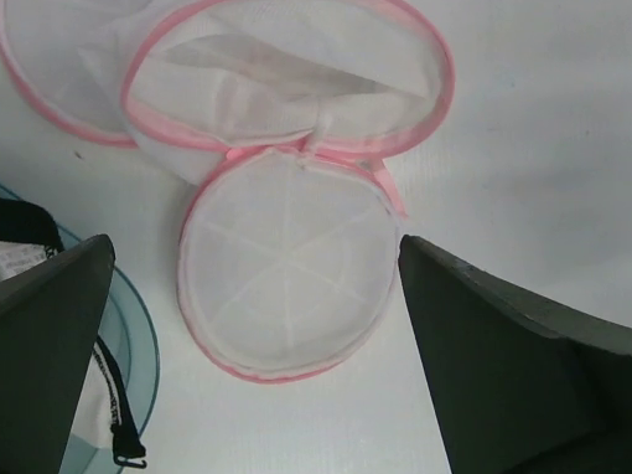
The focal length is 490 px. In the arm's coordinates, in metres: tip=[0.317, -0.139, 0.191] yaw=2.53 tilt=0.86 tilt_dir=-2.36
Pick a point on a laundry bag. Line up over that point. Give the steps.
Laundry bag: pixel (272, 75)
Spot straight below the gripper: (208, 206)
Offset right in the picture: about 0.033 m
Offset up in the picture: about 0.076 m
Picture right, in the arm's axes = (cos(yaw), sin(yaw)) = (cos(2.53), sin(2.53)) = (-0.819, 0.574)
Picture up, in the arm's axes = (-sin(yaw), cos(yaw)) = (-0.574, -0.819)
Move = offset right * picture right + offset up * picture up = 0.033 * (-0.819, 0.574) + 0.076 * (-0.574, -0.819) = (-0.071, -0.043) m
Target = tip + move = (0.317, -0.139) + (-0.071, -0.043) = (0.246, -0.182) m
Distance to move = sqrt((-0.071)^2 + (-0.043)^2) = 0.083 m
Already lined up (within 0.02 m)? 0.083 >= 0.02, so no
